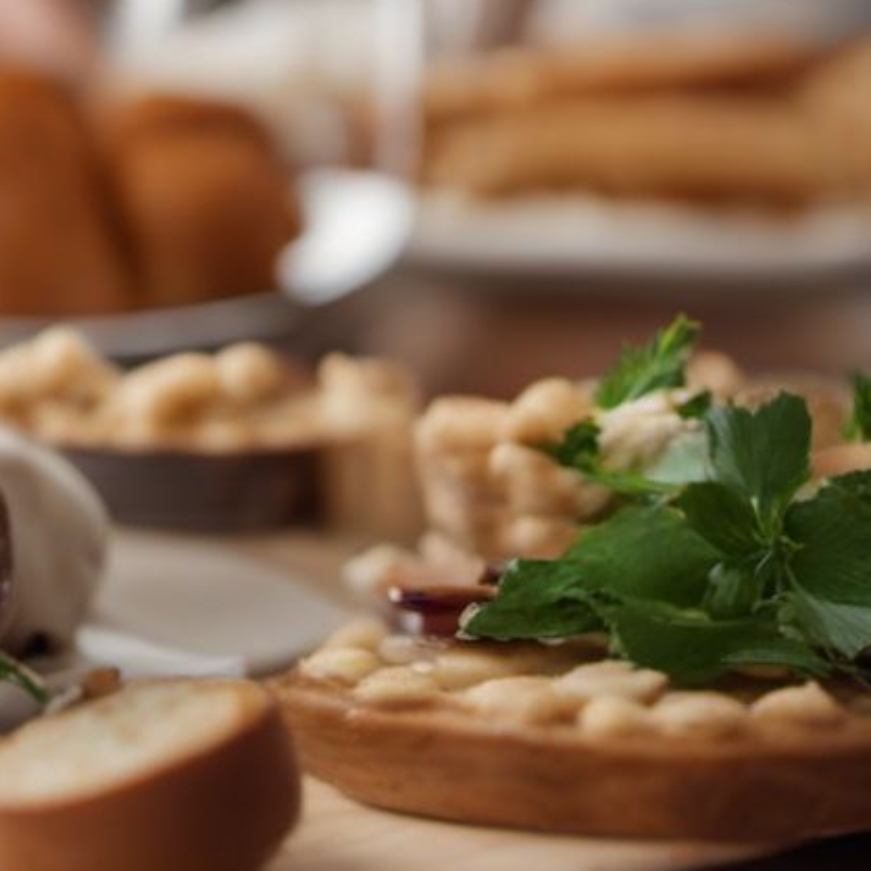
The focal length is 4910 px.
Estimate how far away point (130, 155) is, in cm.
123.8
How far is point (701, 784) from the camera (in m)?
0.78
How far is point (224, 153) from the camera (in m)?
1.24
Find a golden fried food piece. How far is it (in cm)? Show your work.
Location: (649, 153)
Opposite edges: (432, 148), (851, 161)
Size in the image = sqrt((851 - 432)^2 + (161 - 148)^2) = 419 px
Physical size: about 12.0 cm
Depth = focal length * physical size / size in the image = 4910 * 12.0 / 419 = 140.6 cm
